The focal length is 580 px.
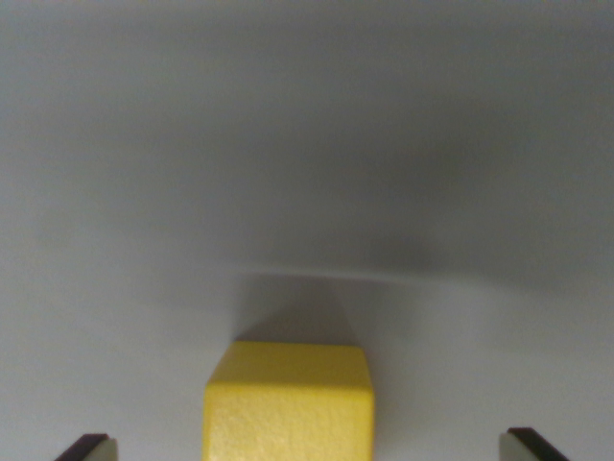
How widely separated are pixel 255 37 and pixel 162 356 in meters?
0.10

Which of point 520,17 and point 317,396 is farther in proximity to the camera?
point 520,17

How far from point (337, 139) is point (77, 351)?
108 mm

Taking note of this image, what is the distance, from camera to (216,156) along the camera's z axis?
18.4 cm

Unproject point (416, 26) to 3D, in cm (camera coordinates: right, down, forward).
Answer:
(3.2, -6.4, 17.9)

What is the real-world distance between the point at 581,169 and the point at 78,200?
0.515ft

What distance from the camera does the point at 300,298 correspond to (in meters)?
0.19

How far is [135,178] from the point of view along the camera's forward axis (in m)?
0.18

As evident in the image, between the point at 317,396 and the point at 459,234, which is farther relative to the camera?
the point at 459,234

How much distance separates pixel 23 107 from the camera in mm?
184

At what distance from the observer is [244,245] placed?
0.612 feet

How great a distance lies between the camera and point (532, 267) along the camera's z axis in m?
0.18

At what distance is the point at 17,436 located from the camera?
194mm

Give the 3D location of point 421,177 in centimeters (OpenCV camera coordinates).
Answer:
(3.5, -1.9, 18.3)

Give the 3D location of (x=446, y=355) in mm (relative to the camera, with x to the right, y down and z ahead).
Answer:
(43, 38, 188)

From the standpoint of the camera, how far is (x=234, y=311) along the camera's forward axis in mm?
189

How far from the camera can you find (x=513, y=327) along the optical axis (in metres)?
0.19

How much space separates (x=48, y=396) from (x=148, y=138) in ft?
0.29

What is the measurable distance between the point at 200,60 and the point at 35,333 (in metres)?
0.10

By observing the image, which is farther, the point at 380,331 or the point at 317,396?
the point at 380,331

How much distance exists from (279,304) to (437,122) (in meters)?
0.08
